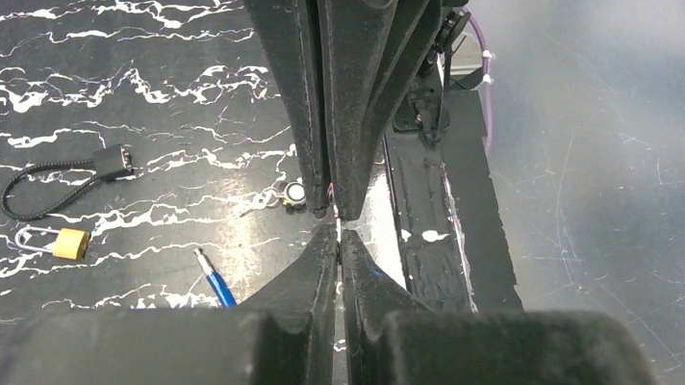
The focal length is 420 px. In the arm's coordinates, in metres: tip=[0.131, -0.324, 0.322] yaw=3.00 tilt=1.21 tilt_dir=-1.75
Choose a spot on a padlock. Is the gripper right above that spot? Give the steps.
Padlock: pixel (70, 244)
Going straight down, the gripper lands at: (317, 299)
Offset right in the picture ~ -0.257 m
Offset up in the picture ~ 0.051 m
Picture right, in the arm's axes = (cos(yaw), sin(yaw)) = (cos(3.00), sin(3.00)) = (-0.990, 0.141)
Picture up, in the arm's axes = (-sin(yaw), cos(yaw)) = (-0.141, -0.990)
Move = offset right * picture right + offset up * picture up = -0.257 * (-0.990, 0.141) + 0.051 * (-0.141, -0.990) = (0.247, -0.087) m
Target = tip + move = (0.131, -0.324) + (0.247, -0.087) = (0.378, -0.411) m
Distance to move = sqrt(0.247**2 + (-0.087)**2) = 0.262 m
Lined up (within 0.02 m)? 0.262 >= 0.02, so no
